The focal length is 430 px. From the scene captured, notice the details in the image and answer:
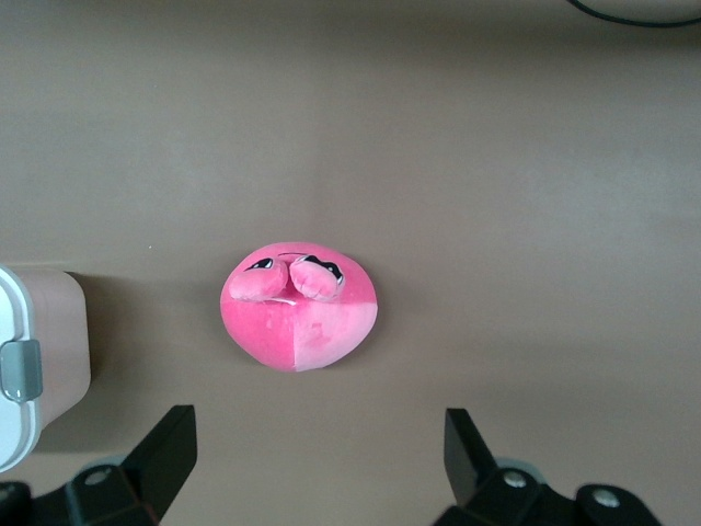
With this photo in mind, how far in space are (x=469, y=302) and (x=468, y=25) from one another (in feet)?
1.223

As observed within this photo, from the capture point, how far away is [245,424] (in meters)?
0.599

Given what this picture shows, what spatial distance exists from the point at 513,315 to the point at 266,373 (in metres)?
0.352

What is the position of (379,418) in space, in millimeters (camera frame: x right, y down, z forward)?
(37, 215, 595)

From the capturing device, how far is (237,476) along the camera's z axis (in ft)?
1.980

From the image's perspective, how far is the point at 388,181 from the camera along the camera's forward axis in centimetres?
57.6

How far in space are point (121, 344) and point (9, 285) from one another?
0.178 metres

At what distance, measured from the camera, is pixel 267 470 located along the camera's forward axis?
602 mm

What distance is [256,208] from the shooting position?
22.89 inches

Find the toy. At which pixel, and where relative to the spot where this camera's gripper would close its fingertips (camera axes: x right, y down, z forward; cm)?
(299, 305), offset (-4.5, -1.7, 28.0)

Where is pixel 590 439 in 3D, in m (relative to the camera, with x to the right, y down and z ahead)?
(0.334, 0.246, 0.590)

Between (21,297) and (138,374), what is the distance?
0.648ft

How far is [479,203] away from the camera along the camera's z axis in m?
0.575

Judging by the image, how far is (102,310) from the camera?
59.3 centimetres

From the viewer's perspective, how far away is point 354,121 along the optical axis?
572 millimetres

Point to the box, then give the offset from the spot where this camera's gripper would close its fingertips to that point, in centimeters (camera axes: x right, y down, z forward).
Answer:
[45, 329], offset (-34.0, 1.4, 31.4)
